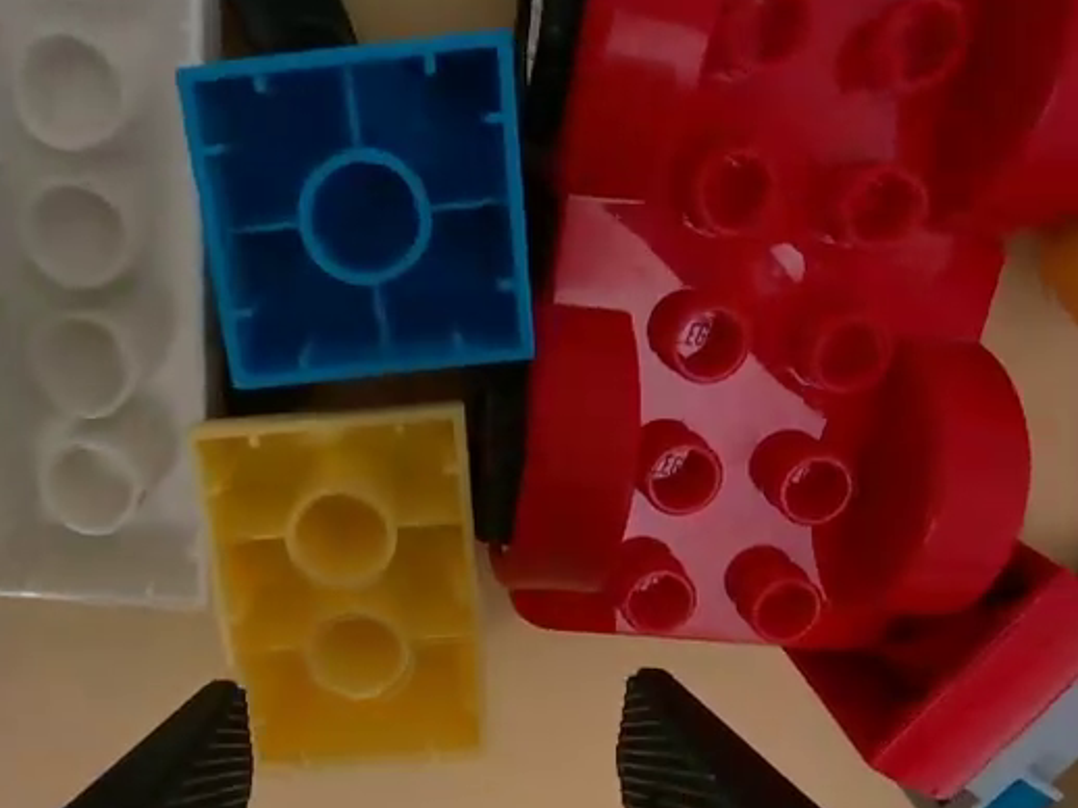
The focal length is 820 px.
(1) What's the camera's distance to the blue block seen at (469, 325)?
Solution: Approximately 89 mm
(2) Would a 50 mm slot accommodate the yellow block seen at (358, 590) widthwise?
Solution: Yep
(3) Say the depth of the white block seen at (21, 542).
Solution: Approximately 111 mm
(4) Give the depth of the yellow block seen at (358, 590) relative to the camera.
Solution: Approximately 99 mm
